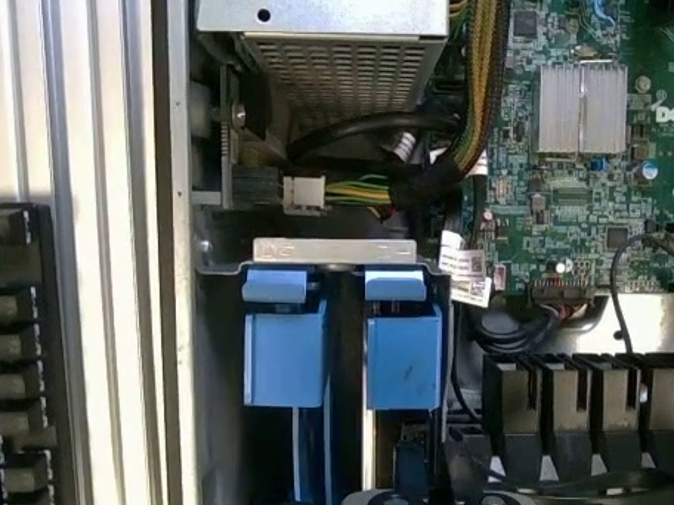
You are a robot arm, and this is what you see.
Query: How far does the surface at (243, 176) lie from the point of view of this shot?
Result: 17.6 cm, roughly.
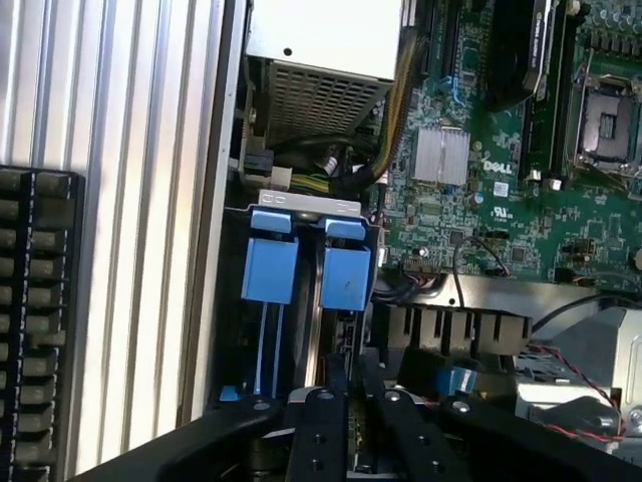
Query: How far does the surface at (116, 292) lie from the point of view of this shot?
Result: 31.0 cm, roughly.
